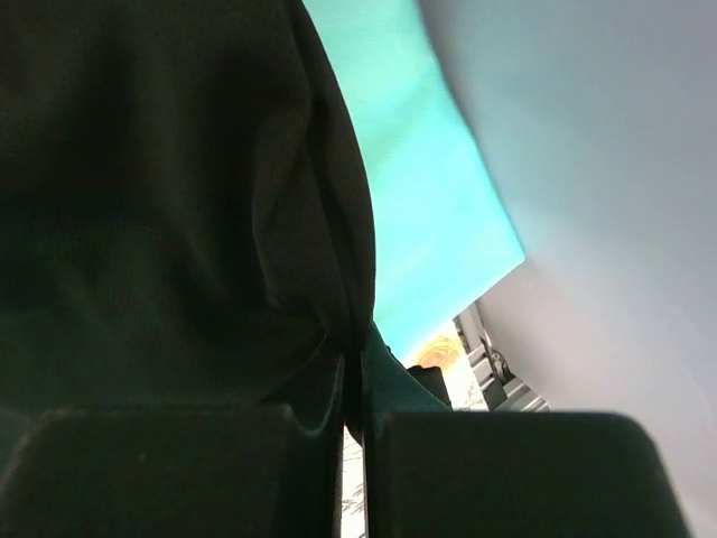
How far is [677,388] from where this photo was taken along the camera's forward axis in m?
0.228

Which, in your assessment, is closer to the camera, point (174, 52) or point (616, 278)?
point (174, 52)

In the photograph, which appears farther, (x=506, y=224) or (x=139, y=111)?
(x=506, y=224)

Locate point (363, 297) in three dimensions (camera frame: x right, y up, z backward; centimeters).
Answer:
(0.1, -0.7, -13.1)

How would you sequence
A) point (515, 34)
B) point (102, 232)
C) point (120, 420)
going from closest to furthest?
point (120, 420)
point (102, 232)
point (515, 34)

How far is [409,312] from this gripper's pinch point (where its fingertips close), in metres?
0.099

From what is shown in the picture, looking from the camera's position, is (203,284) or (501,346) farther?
(501,346)

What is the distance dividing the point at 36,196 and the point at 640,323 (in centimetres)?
26.2

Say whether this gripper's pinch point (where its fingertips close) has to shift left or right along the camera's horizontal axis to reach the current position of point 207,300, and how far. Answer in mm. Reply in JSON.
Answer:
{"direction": "left", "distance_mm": 50}

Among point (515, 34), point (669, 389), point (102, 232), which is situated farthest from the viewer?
point (669, 389)

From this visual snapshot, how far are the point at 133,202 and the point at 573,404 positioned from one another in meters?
0.346

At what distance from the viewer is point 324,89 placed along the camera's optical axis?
0.125 metres

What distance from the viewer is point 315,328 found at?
144mm

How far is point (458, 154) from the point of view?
0.219 meters

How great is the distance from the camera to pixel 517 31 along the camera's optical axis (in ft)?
0.562

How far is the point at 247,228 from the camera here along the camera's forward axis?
140mm

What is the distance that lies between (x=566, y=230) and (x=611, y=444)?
0.699ft

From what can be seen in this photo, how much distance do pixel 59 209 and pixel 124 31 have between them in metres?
0.060

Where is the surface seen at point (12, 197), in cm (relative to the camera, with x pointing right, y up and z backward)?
(-10.9, 2.4, -13.6)

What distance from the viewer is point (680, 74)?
0.132 metres

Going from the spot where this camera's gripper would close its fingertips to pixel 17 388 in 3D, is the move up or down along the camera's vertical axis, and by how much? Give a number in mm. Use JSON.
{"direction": "down", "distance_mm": 22}

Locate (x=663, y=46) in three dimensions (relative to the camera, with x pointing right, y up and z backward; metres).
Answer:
(0.092, 0.068, -0.131)

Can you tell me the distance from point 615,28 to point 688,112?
0.035m

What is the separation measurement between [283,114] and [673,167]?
134 millimetres

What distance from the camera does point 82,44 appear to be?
120 mm

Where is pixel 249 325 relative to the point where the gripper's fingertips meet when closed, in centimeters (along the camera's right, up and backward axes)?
(-3.6, 0.2, -0.1)

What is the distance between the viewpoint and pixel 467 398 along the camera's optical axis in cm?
34.2
